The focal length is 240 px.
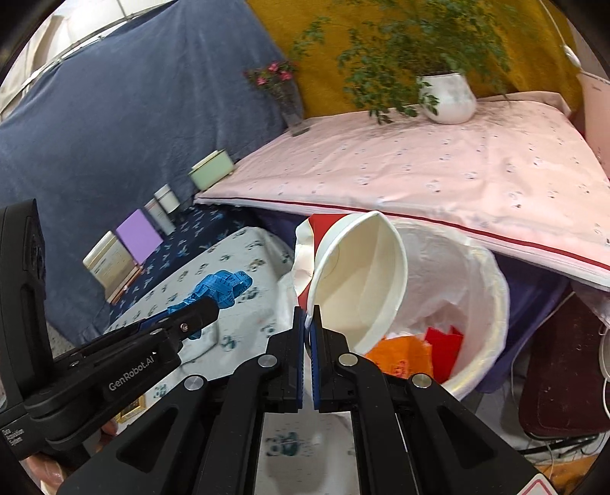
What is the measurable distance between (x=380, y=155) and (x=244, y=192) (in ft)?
1.190

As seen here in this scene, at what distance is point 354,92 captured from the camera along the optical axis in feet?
1.737

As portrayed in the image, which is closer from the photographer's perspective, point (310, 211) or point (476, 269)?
point (476, 269)

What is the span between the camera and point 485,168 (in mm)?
272

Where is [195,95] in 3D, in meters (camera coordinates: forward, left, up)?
(0.827, 0.524, 0.755)

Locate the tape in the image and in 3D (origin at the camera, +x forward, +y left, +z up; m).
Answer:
[221,286], at (0.162, 0.061, -0.022)

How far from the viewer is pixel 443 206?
24.8 centimetres

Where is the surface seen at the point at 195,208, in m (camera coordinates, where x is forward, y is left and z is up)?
(1.046, 0.542, 0.230)

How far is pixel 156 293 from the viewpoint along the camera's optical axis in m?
0.511

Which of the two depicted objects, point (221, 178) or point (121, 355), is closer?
point (121, 355)

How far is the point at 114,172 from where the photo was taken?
741 mm

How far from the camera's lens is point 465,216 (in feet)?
0.737

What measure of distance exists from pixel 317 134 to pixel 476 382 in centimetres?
92.8

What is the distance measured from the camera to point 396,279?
0.140 metres

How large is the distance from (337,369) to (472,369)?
0.461 feet

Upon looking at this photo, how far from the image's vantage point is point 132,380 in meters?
0.061

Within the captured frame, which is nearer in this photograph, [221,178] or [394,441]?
[394,441]

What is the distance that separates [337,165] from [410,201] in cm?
25.7

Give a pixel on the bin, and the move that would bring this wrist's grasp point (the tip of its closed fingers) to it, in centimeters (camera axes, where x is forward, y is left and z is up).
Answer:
[480, 289], offset (6.7, -18.1, 0.1)
